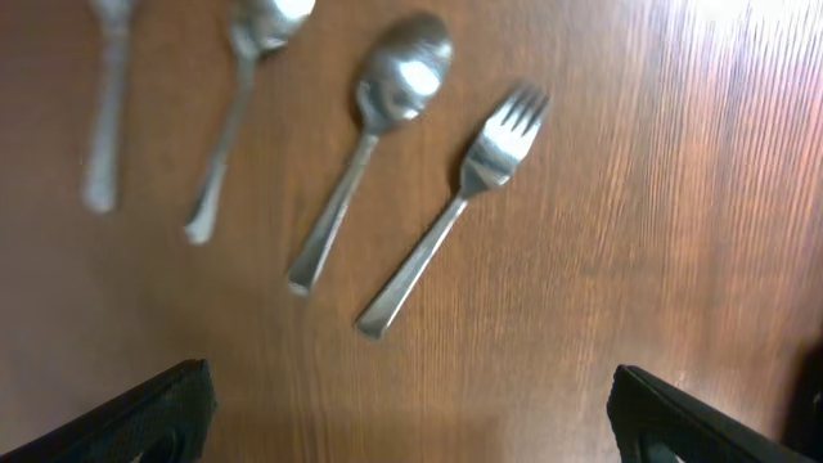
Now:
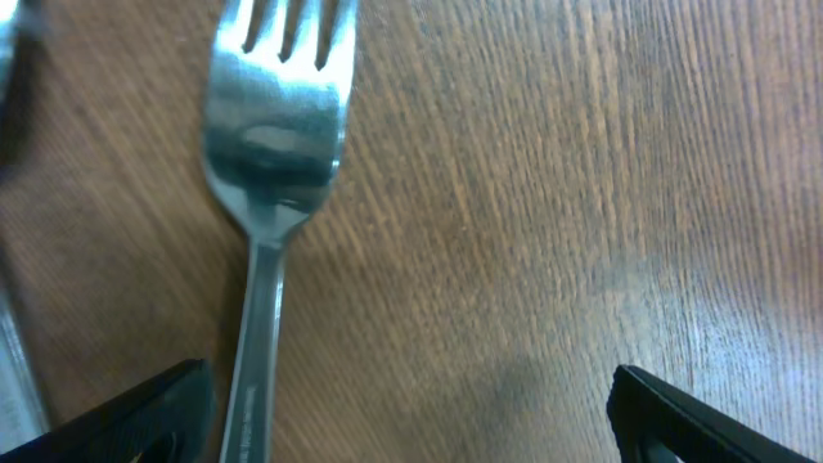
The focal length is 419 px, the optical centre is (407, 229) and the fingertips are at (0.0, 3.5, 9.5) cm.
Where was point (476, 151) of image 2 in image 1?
[556, 192]
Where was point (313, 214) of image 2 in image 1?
[487, 191]
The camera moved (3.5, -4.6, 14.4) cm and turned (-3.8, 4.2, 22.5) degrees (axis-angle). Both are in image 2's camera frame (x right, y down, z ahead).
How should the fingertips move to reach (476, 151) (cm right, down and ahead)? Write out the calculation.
In image 1: (556, 192)
Lens distortion: small
With the camera's turn undone = (556, 192) rotated by (3.8, -4.2, -22.5) degrees = (494, 118)
Disparity in y = 118 − 151 = -33 px
Pixels from centre = 118 − 229 = -111 px
Depth = (focal length × move down − pixels from centre × move ahead) ÷ disparity = (419 × (-4.6) − (-111) × 14.4) ÷ (-33) = (-1927.4 − (-1598.4)) ÷ (-33) = -329 ÷ (-33) = 10.0 cm
Right of the camera = (x − centre x) × depth ÷ focal length = (476 − 407) × 10.0 ÷ 419 = 1.6 cm
Down from the camera = (y − centre y) × depth ÷ focal length = (151 − 229) × 10.0 ÷ 419 = -1.9 cm
From the fingertips = (right, down, depth) − fingertips = (1.6, -1.9, 10.0) − (0.0, 3.5, 9.5) = (1.6, -5.4, 0.5) cm
Would the fingertips close on that exact spot? no
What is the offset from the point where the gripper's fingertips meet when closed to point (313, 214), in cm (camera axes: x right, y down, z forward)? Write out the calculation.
In image 1: (487, 191)
Lens distortion: small
With the camera's turn undone = (487, 191) rotated by (3.8, -4.2, -22.5) degrees = (431, 142)
Disparity in x = 431 − 313 = 118 px
Pixels from centre = 431 − 407 = 24 px
Depth = (focal length × move right − pixels from centre × move ahead) ÷ disparity = (419 × 3.5 − 24 × 14.4) ÷ 118 = (1466.5 − 345.6) ÷ 118 = 1120.9 ÷ 118 = 9.5 cm
Right of the camera = (x − centre x) × depth ÷ focal length = (313 − 407) × 9.5 ÷ 419 = -2.1 cm
Down from the camera = (y − centre y) × depth ÷ focal length = (214 − 229) × 9.5 ÷ 419 = -0.3 cm
From the fingertips = (right, down, depth) − fingertips = (-2.1, -0.3, 9.5) − (0.0, 3.5, 9.5) = (-2.1, -3.8, 0.0) cm
Would the fingertips close on that exact spot? no
